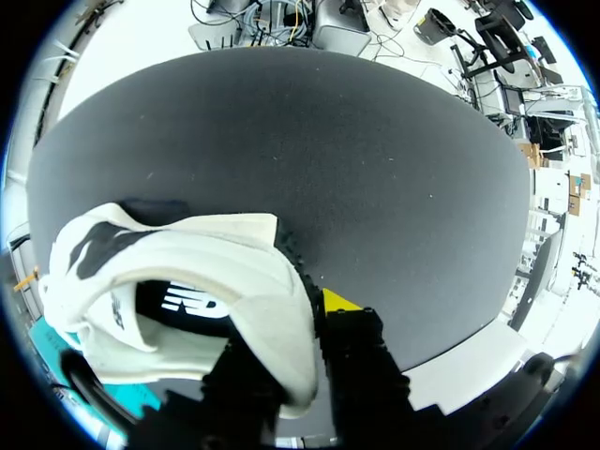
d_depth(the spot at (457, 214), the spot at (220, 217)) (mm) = 37
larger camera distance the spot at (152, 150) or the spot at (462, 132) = spot at (462, 132)
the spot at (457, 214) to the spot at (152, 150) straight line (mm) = 311
